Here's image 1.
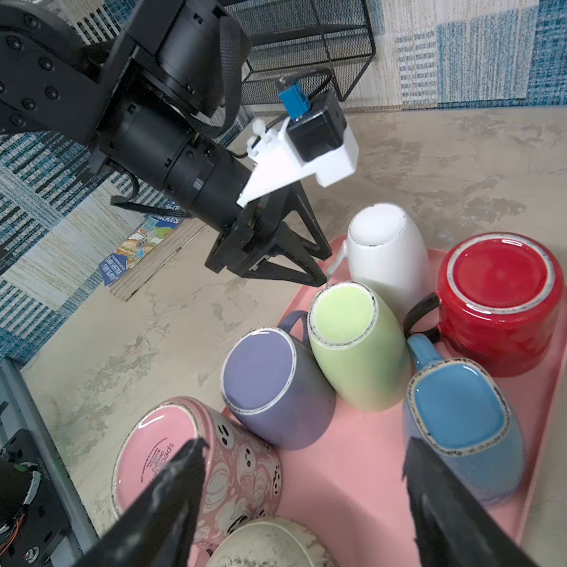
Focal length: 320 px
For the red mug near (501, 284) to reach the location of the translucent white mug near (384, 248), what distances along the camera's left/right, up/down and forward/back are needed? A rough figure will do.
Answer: 76 millimeters left, then 28 millimeters up, then 39 millimeters forward
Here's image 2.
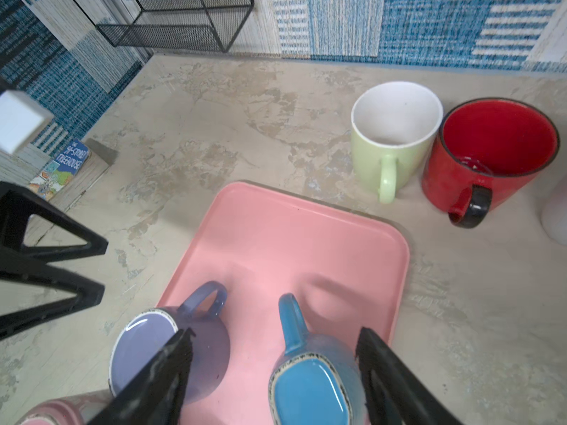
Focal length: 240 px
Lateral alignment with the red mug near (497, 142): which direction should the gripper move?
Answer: right
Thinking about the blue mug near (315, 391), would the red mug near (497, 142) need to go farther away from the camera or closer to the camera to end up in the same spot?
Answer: closer
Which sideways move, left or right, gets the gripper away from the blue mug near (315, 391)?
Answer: left
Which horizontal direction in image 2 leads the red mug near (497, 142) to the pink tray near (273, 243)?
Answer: left
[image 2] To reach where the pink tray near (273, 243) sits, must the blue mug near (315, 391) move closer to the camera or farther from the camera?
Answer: farther
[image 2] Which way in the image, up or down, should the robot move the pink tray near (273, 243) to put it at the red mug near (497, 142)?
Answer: up
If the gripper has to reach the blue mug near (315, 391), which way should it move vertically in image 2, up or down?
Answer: down
